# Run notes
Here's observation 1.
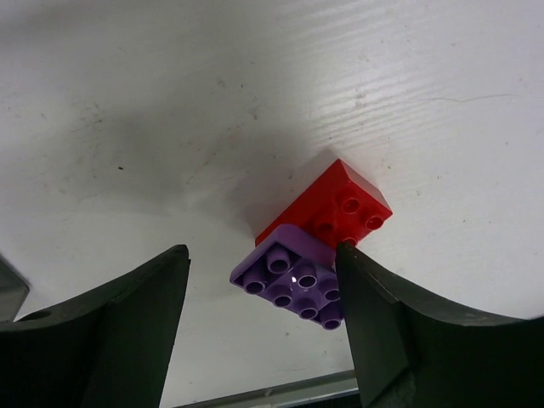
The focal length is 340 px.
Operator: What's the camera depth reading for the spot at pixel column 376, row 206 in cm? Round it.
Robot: 15
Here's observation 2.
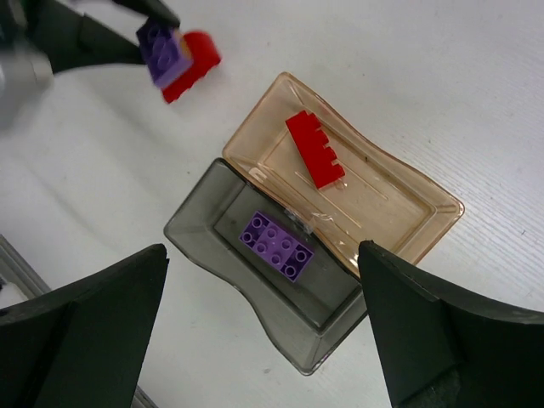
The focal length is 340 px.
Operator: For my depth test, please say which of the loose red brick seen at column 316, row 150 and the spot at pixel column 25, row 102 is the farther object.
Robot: spot at pixel column 25, row 102
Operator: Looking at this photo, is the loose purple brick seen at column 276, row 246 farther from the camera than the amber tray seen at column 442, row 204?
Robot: Yep.
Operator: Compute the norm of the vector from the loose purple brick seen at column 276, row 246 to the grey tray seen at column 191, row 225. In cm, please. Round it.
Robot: 8
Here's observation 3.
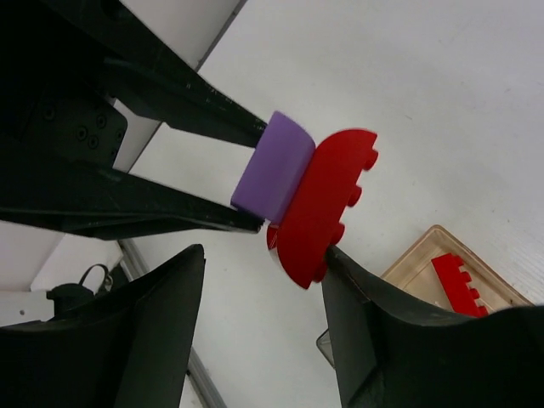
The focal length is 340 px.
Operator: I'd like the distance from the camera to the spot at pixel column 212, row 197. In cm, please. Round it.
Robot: 53
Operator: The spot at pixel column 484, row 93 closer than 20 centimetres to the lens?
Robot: Nope.
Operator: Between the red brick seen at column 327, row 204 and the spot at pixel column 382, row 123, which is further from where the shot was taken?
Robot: spot at pixel column 382, row 123
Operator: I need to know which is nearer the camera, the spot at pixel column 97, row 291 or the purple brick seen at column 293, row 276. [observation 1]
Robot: spot at pixel column 97, row 291
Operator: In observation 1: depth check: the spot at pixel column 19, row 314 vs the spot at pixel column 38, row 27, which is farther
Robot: spot at pixel column 19, row 314
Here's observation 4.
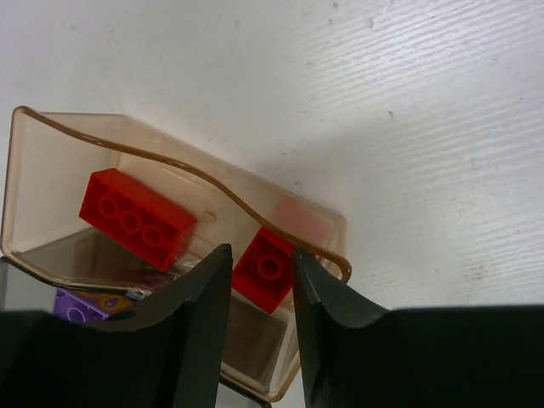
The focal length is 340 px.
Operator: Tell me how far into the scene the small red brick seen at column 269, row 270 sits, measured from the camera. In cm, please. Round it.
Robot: 18
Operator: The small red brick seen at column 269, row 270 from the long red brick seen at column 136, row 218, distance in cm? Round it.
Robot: 8
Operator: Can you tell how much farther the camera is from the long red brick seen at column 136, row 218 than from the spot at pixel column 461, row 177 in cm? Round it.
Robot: 3
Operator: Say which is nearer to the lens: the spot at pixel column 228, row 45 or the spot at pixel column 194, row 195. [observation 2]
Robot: spot at pixel column 194, row 195
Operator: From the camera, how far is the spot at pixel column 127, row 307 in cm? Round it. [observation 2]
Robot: 11
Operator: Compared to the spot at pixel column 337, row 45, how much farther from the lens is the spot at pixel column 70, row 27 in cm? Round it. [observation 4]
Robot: 3
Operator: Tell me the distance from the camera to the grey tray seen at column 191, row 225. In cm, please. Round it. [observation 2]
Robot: 30
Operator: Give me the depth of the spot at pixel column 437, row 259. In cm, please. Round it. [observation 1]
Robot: 21
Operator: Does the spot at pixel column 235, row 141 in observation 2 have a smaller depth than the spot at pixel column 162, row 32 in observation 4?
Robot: Nope.
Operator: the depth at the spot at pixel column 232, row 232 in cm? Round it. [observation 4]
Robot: 20
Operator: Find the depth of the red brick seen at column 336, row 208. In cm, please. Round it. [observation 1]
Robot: 15
